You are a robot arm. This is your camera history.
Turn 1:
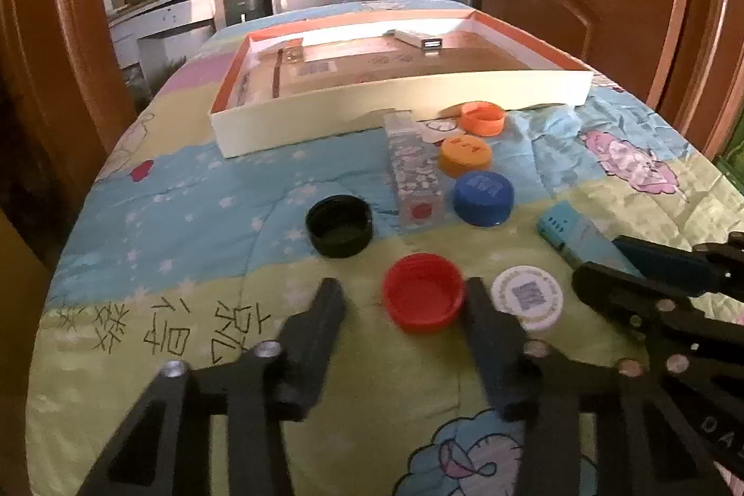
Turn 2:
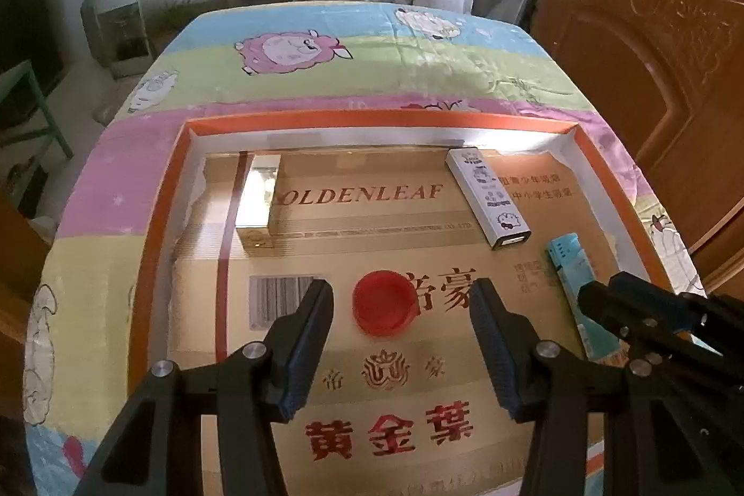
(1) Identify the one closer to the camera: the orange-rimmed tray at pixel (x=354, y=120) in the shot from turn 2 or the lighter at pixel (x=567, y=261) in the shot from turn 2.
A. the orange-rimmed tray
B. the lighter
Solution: B
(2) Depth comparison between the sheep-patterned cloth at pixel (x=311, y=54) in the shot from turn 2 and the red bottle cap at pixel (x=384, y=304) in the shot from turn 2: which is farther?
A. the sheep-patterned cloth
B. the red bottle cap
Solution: A
